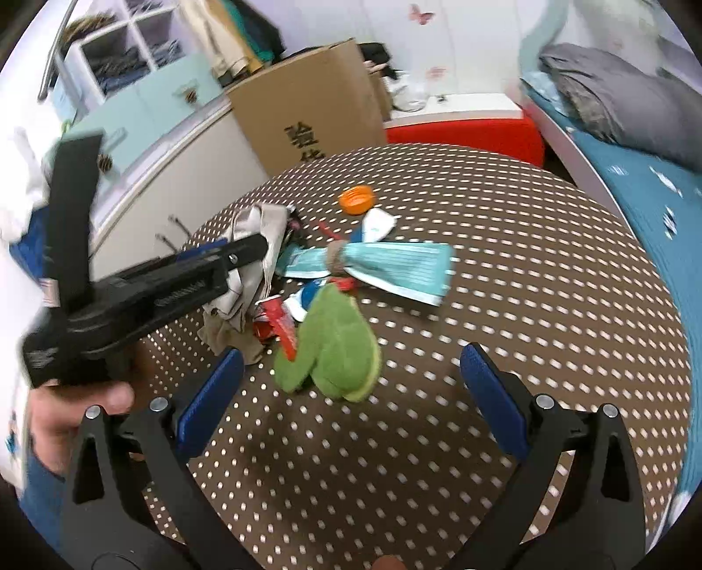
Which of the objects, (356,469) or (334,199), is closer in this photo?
(356,469)

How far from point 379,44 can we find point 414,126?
48.7 centimetres

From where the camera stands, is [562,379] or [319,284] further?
[319,284]

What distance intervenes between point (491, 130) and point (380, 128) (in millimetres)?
524

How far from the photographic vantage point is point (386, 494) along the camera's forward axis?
4.01 inches

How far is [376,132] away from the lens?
0.940m

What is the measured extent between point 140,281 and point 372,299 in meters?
0.139

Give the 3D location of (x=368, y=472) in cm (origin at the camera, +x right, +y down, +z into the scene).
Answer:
(0.9, 10.5, 11.3)

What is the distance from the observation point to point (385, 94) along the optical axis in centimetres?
106.6

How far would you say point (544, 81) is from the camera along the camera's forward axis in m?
0.816

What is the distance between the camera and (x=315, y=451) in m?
0.127

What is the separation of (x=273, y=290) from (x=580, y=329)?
0.225 meters

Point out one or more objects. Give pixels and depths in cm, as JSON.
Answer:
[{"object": "newspaper", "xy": [273, 225], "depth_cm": 19.3}, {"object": "red wrapper", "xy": [276, 320], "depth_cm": 15.6}, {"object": "green rag", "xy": [332, 346], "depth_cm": 14.1}]

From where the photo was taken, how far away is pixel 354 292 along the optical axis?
0.620 feet

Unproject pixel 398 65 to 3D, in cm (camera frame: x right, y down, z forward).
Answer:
(24.9, -110.8, 112.7)

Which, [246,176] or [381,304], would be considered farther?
[246,176]

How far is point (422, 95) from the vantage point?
1.105 meters

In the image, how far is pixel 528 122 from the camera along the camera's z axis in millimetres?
912
